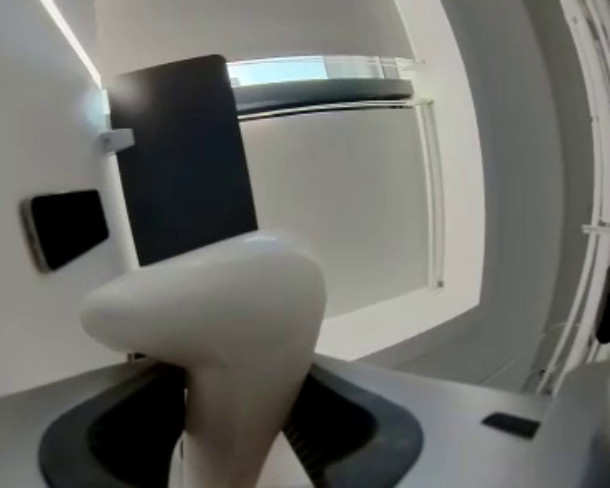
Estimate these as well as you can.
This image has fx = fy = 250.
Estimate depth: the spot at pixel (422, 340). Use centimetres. Close to 79.9 cm.
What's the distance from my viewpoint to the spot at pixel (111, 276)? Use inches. Its depth is about 12.2 in.
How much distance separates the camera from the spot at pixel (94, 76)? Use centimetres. Close to 30.5 cm.
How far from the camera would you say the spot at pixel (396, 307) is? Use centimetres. Close to 96.0 cm.
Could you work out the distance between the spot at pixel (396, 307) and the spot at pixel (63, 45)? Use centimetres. About 116.5 cm.
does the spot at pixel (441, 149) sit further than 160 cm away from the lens Nope
